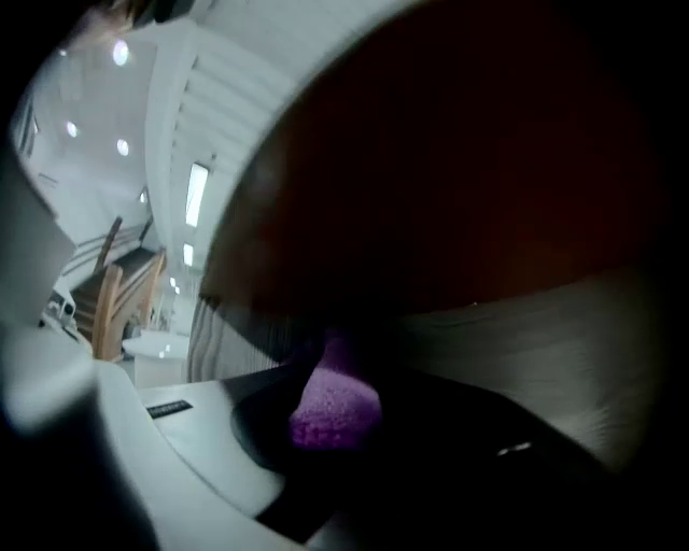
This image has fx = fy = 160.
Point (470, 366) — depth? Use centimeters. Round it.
Approximately 8 cm

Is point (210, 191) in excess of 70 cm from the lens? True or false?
True

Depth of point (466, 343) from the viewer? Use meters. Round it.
Approximately 0.09 m

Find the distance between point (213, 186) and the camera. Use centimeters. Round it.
Approximately 162 cm

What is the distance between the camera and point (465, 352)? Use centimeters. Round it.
Approximately 9 cm

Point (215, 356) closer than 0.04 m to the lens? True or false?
False

